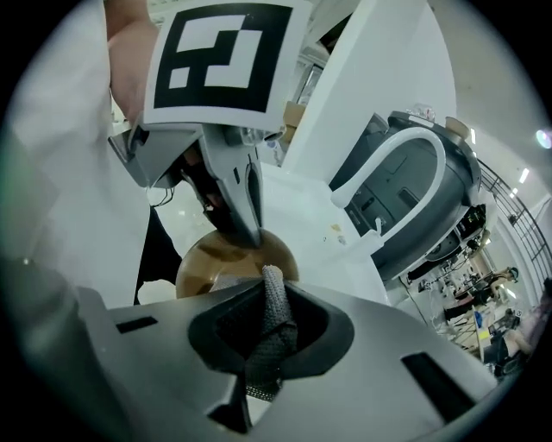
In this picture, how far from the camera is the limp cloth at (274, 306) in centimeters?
7.6

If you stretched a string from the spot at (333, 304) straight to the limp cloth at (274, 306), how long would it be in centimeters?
3.8

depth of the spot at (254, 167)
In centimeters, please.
12.4

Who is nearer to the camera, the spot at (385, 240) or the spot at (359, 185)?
spot at (359, 185)

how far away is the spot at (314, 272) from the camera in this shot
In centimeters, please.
42.0

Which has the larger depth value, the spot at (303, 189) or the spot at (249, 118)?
spot at (303, 189)

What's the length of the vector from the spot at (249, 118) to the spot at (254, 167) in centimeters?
8.4

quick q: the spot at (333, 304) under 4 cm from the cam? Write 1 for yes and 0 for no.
0

